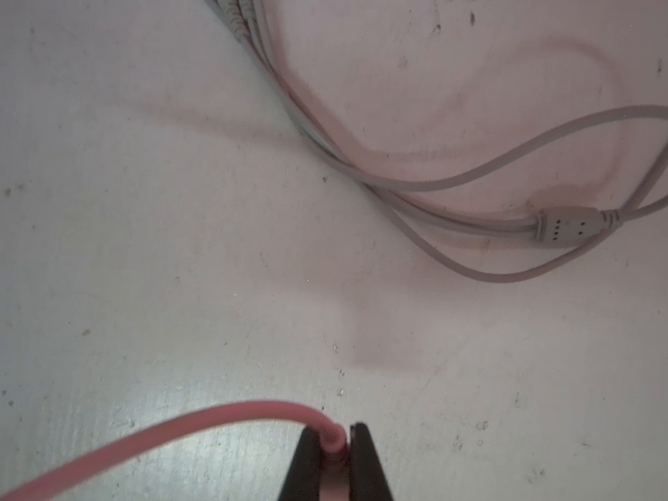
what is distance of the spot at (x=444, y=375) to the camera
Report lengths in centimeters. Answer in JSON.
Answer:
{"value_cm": 17}
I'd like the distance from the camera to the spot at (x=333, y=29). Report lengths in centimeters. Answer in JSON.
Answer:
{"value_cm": 15}
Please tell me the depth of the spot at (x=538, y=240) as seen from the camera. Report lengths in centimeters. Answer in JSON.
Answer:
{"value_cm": 16}
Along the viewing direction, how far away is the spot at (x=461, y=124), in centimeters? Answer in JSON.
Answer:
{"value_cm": 16}
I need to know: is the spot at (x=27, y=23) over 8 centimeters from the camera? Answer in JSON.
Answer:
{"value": true}
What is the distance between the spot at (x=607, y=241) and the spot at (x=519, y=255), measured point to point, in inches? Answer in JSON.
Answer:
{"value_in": 2}
